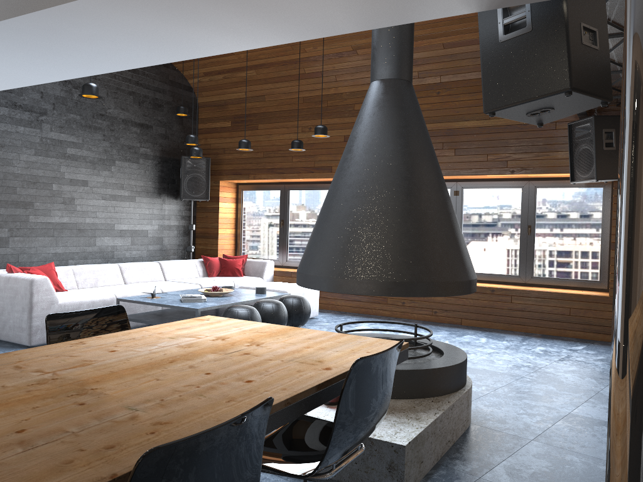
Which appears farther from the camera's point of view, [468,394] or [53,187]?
[53,187]

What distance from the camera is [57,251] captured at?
730 cm

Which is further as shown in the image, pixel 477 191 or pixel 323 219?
pixel 477 191

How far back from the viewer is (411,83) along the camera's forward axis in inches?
144

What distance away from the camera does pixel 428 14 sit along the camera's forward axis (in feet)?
8.55

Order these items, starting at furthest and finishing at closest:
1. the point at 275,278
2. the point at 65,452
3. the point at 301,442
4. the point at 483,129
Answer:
the point at 275,278, the point at 483,129, the point at 301,442, the point at 65,452

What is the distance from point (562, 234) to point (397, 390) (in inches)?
189

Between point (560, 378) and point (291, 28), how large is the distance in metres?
3.68

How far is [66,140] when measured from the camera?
736 cm

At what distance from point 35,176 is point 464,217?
18.5ft

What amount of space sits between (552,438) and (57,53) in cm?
380

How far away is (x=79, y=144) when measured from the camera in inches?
296

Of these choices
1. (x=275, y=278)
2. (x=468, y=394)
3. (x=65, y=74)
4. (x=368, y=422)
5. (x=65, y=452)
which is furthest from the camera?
(x=275, y=278)

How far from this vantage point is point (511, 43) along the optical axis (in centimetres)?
260

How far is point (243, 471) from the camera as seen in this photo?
1.33m

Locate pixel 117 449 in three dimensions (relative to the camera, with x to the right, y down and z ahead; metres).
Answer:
(-0.46, 0.47, 1.26)

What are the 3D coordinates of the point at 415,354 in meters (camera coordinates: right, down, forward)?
(0.64, 0.78, 3.78)

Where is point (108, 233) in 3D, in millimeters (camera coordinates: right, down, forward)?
(-3061, -96, 7996)

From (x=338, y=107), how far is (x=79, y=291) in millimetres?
4345

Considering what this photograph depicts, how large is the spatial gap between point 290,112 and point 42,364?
7.07 metres

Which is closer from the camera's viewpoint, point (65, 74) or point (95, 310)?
point (95, 310)

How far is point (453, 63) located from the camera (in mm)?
7239

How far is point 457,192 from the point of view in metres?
7.76
